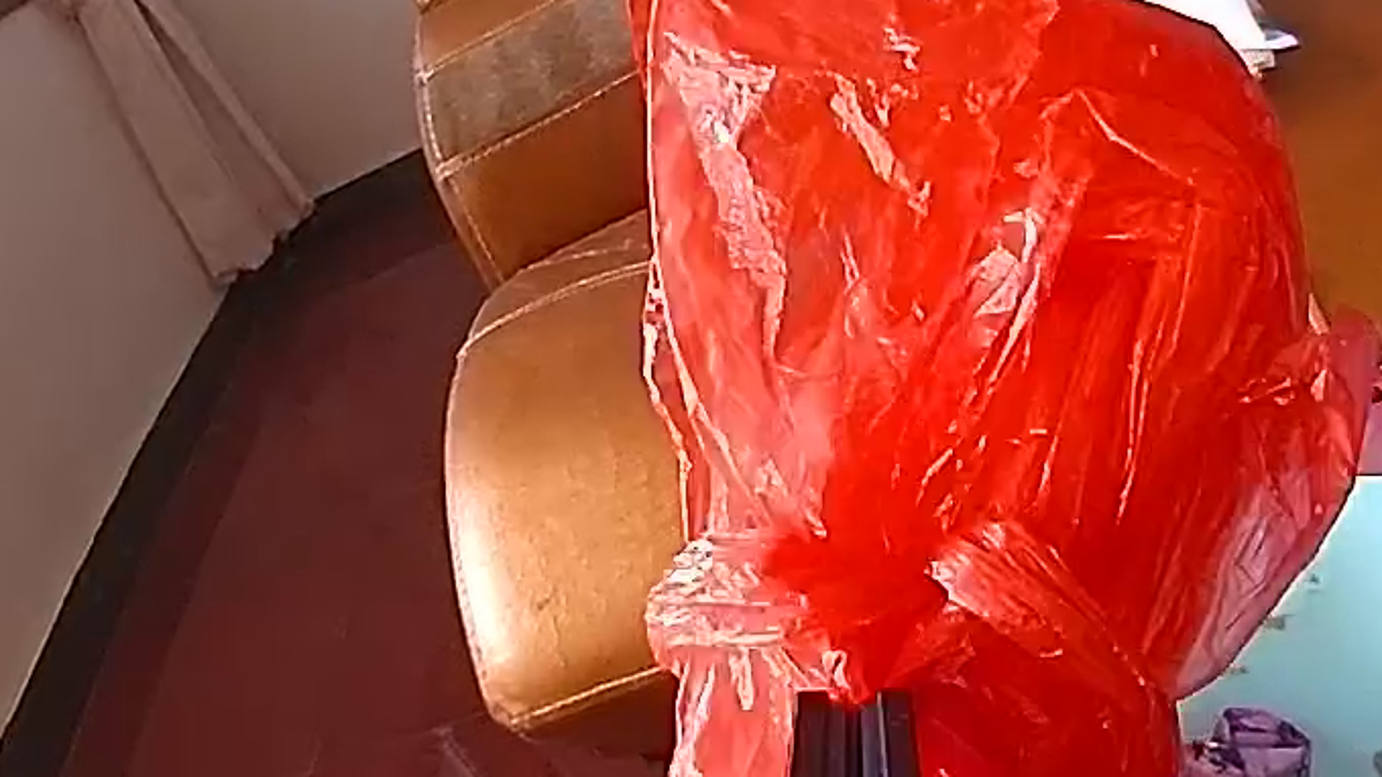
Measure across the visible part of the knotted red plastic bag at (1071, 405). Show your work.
Real size ≈ 7.8 cm
Opposite edges: (661, 416), (1373, 398)
Apparent size = √((1373 - 661)² + (416 - 398)²) = 712 px
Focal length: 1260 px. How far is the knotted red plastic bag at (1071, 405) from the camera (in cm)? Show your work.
Depth = focal length × real size / apparent size = 1260 × 7.8 / 712 = 13.8 cm
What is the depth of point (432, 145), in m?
1.134
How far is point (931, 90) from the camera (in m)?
0.130
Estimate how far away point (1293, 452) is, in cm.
13.1
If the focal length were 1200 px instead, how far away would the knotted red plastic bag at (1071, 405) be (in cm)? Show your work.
Depth = focal length × real size / apparent size = 1200 × 7.8 / 712 = 13.1 cm
